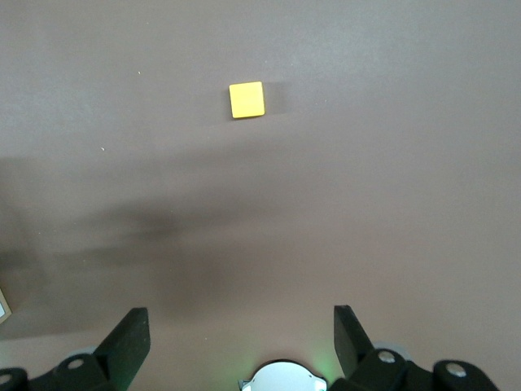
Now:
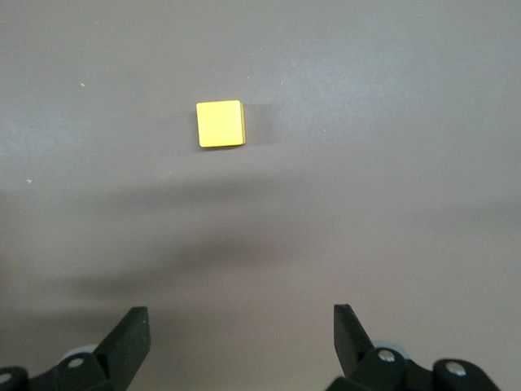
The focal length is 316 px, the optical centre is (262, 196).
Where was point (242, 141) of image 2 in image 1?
[264, 112]
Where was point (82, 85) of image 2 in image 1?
[138, 73]
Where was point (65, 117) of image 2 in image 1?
[126, 99]
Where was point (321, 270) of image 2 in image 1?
[325, 208]
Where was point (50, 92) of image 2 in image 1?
[114, 80]
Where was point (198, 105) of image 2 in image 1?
[230, 86]
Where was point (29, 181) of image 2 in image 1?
[102, 149]
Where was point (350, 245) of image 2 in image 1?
[347, 188]
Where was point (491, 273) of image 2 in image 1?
[455, 206]
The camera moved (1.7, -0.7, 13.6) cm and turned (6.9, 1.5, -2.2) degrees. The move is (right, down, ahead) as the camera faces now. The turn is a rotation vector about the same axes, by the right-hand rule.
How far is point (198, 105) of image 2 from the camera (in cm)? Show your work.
In image 1: (230, 86)
Lens distortion: small
Without the rotation = (230, 86) rotated by (-6.9, -1.5, 2.2) degrees = (226, 126)
Disparity in x = 226 - 198 = 28 px
Pixels from centre = 226 - 262 = -36 px
Depth = (focal length · move right - pixels from centre · move ahead) / disparity = (316 · 1.7 - (-36) · 13.6) / 28 = (537.2 - (-489.6)) / 28 = 1026.8 / 28 = 36.7 cm
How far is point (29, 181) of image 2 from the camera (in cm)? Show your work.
In image 1: (102, 149)
Lens distortion: small
Without the rotation = (102, 149) rotated by (-6.9, -1.5, 2.2) degrees = (95, 181)
Disparity in x = 95 - 29 = 66 px
Pixels from centre = 95 - 262 = -167 px
Depth = (focal length · move right - pixels from centre · move ahead) / disparity = (316 · 1.7 - (-167) · 13.6) / 66 = (537.2 - (-2271.2)) / 66 = 2808.4 / 66 = 42.6 cm
